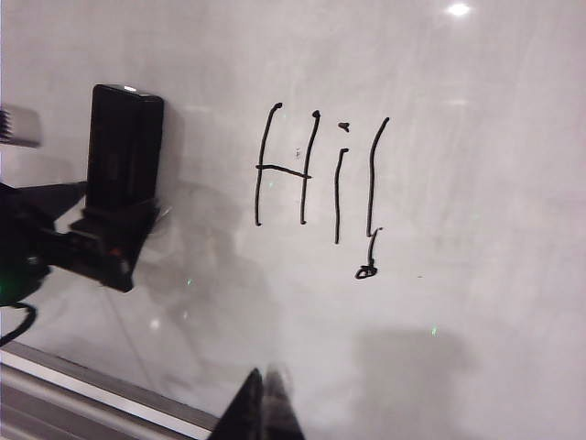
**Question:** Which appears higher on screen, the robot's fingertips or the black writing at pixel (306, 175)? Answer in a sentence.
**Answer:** The black writing at pixel (306, 175) is higher in the image.

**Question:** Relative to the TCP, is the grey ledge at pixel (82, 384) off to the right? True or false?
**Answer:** false

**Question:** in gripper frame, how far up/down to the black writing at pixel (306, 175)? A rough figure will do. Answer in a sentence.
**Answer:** The gripper should go 2in down.

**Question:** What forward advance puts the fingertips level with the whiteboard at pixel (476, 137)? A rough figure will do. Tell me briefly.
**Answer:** Approximately 8in.

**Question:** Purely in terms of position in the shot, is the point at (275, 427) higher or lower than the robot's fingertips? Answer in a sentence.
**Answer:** The point at (275, 427) is lower in the shot.

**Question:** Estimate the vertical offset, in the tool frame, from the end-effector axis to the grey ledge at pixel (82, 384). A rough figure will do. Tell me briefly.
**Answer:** Roughly 12in down.

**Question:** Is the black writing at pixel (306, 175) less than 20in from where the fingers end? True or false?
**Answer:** true

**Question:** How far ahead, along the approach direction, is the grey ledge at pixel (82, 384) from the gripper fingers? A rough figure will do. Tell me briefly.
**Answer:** Around 9in forward.

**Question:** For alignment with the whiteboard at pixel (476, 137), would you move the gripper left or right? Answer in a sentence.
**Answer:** I'd say right.

